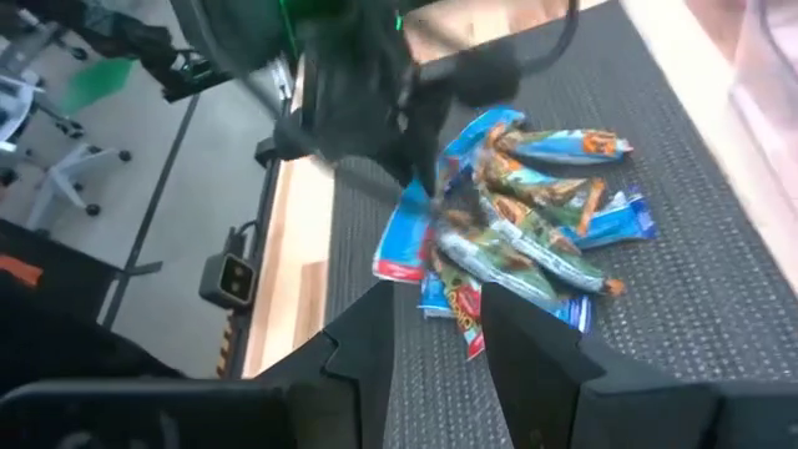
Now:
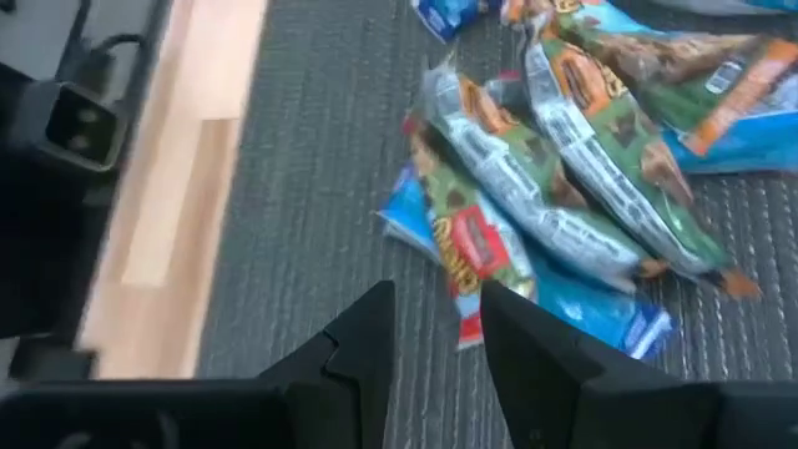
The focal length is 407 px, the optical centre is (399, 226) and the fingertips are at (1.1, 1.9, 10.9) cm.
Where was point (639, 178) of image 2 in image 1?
[550, 248]
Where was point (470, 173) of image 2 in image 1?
[462, 266]
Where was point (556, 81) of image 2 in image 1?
[496, 212]
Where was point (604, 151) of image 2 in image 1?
[530, 239]
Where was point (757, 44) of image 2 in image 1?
[588, 183]
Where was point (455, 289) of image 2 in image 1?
[462, 329]
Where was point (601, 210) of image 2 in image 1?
[537, 267]
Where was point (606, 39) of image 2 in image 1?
[524, 187]
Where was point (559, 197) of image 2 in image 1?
[509, 267]
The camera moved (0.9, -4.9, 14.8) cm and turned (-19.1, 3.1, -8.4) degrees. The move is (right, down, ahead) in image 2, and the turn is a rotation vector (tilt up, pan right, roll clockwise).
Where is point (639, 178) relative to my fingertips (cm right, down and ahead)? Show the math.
In image 1: (550, 248)
Lens distortion: small
Without the rotation = (550, 248) rotated by (19.1, -3.1, 8.4) degrees = (535, 132)
Parallax in x = 535 - 639 = -104 px
Pixels from centre = 535 - 399 = 136 px
Depth = (focal length × move right - pixels from centre × move ahead) / parallax = (407 × 0.9 - 136 × 14.8) / (-104) = (366.3 - 2012.8) / (-104) = -1646.5 / (-104) = 15.8 cm
Right of the camera = (x - centre x) × depth / focal length = (639 - 399) × 15.8 / 407 = 9.3 cm
Down from the camera = (y - centre y) × depth / focal length = (178 - 226) × 15.8 / 407 = -1.9 cm
From the fingertips = (right, down, depth) - fingertips = (9.3, -1.9, 15.8) - (1.1, 1.9, 10.9) = (8.2, -3.8, 4.9) cm
Is that point where the fingertips would close? no
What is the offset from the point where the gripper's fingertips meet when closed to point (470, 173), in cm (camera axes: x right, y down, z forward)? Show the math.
In image 1: (462, 266)
Lens distortion: small
Without the rotation = (462, 266) rotated by (19.1, -3.1, 8.4) degrees = (444, 136)
Parallax in y = 136 - 173 = -37 px
Pixels from centre = 136 - 226 = -90 px
Depth = (focal length × move down - pixels from centre × move ahead) / parallax = (407 × (-4.9) - (-90) × 14.8) / (-37) = (-1994.3 - (-1332)) / (-37) = -662.3 / (-37) = 17.9 cm
Right of the camera = (x - centre x) × depth / focal length = (470 - 399) × 17.9 / 407 = 3.1 cm
Down from the camera = (y - centre y) × depth / focal length = (173 - 226) × 17.9 / 407 = -2.3 cm
From the fingertips = (right, down, depth) - fingertips = (3.1, -2.3, 17.9) - (1.1, 1.9, 10.9) = (2.0, -4.2, 7.0) cm
Is that point where the fingertips would close? no
